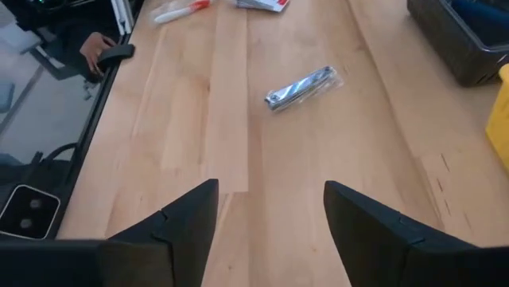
Question: From the gripper, is the yellow bin at 497,128 toward the right or left edge of the image?
Answer: right

Question: Quick check: if the gripper pushes 20 cm straight ahead, do the fingertips stop short of the black bin at 472,52?
Answer: nope

Question: which way do i move the gripper sideways to line up with the black bin at 472,52?
Answer: right

